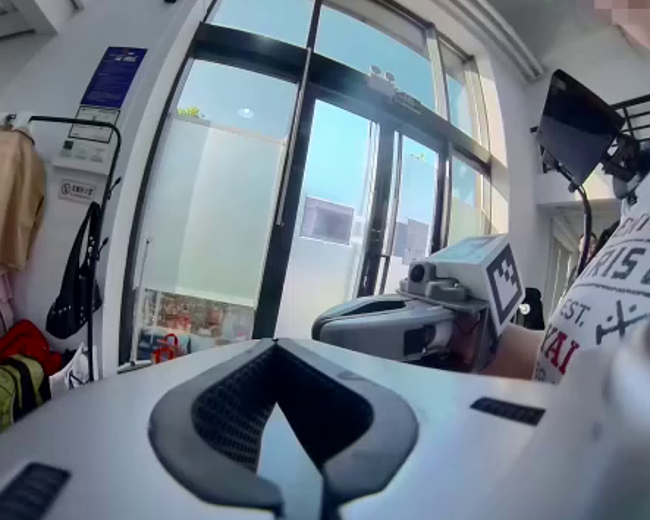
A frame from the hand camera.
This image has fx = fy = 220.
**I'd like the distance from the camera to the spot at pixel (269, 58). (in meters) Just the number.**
1.294

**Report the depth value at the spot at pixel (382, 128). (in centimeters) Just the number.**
184.7

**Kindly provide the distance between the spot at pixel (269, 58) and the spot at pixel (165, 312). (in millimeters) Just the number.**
2223

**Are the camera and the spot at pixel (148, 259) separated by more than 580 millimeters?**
yes

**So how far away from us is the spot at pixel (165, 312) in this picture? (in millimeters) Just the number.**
1445

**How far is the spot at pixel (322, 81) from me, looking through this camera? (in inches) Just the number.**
59.7

